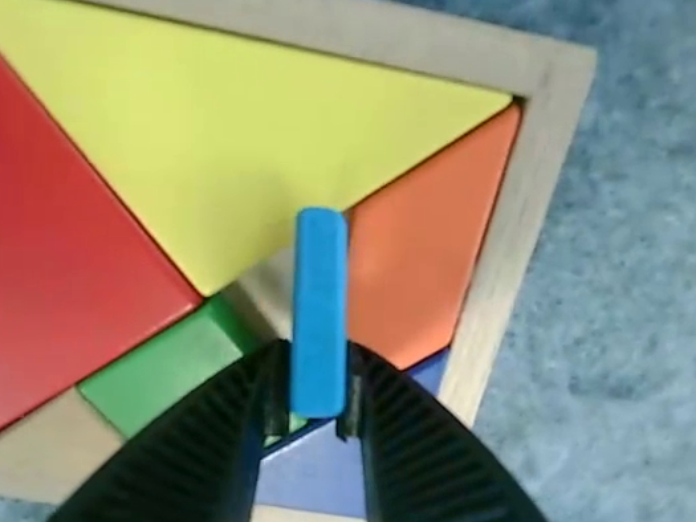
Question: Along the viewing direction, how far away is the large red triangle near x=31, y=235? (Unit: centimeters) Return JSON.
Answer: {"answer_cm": 11.2}

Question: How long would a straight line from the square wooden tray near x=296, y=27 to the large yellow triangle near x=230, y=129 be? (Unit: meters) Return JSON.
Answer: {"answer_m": 0.021}

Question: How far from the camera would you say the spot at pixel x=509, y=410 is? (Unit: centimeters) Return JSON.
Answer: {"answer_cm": 14.2}

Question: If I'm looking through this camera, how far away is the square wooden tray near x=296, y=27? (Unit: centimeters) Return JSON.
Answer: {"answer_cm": 10.0}

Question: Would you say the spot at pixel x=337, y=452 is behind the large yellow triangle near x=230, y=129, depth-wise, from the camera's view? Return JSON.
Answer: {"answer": true}

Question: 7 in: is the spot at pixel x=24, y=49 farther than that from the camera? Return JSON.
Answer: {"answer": false}

